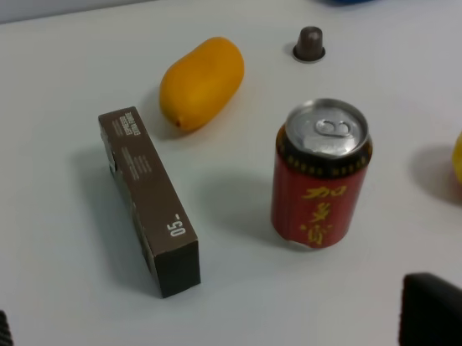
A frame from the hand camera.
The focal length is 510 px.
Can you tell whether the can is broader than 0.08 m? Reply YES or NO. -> NO
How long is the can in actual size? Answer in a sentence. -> I'd guess 0.119 m.
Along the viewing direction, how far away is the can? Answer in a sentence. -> It's roughly 0.339 m from the lens.
